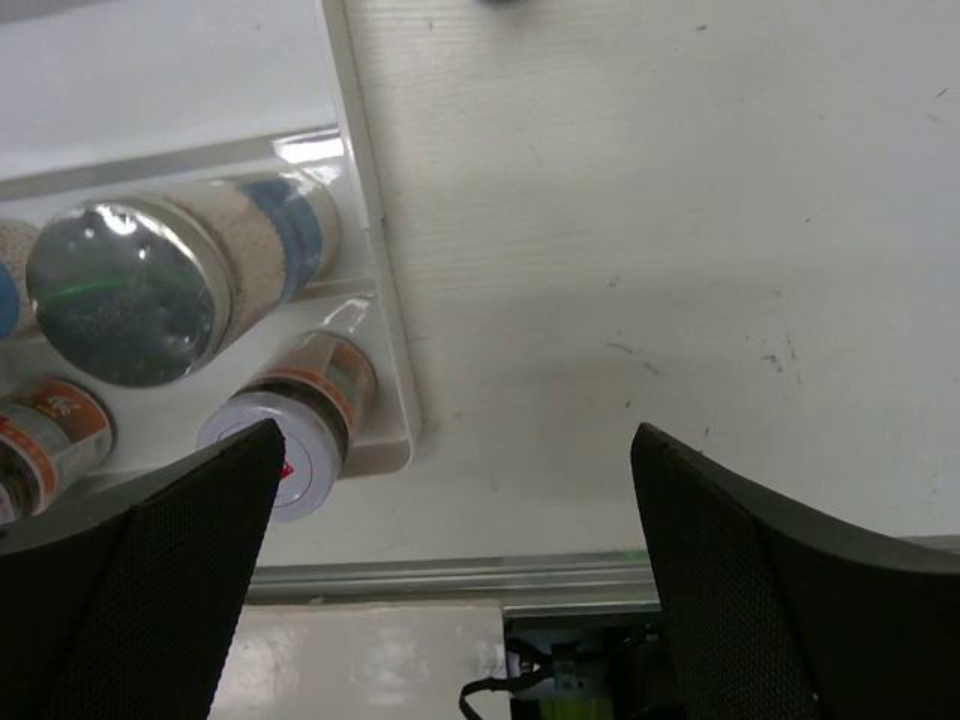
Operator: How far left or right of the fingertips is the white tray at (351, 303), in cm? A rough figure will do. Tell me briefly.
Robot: Best guess: 7 cm left.
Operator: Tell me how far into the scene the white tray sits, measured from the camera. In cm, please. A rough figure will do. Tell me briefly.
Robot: 32 cm.
